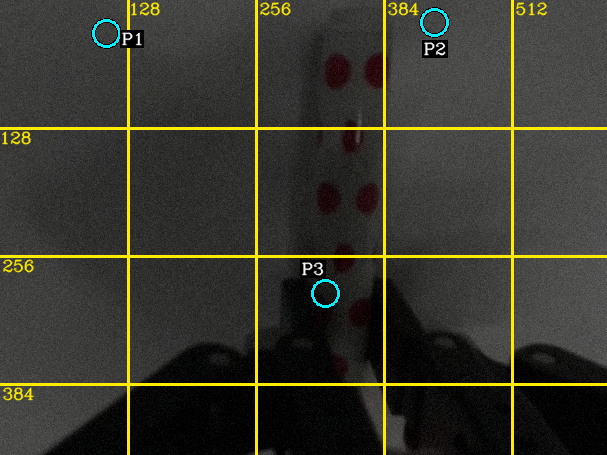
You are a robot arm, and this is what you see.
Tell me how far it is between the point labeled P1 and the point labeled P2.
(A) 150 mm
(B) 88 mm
B
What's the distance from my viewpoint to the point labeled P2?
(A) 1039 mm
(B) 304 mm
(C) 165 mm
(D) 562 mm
C
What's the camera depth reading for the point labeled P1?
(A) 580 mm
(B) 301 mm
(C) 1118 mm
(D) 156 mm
D
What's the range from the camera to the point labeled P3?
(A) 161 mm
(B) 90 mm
A
